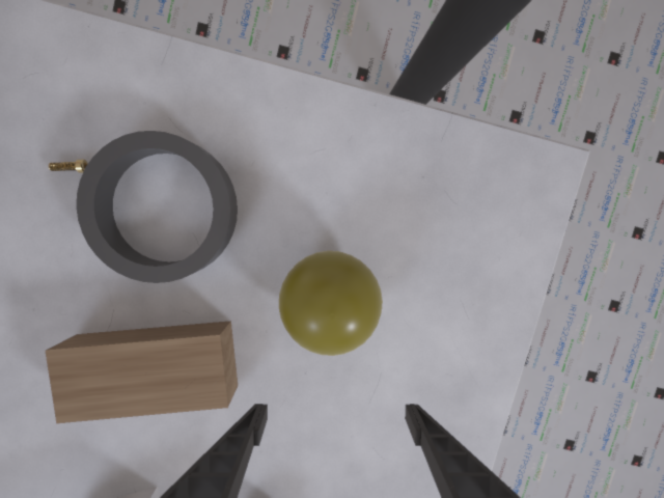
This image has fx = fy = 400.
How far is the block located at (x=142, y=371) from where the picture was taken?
Around 0.26m.

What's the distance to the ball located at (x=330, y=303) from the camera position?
Around 0.23m.

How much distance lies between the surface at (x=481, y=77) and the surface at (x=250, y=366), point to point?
Around 1.17m.

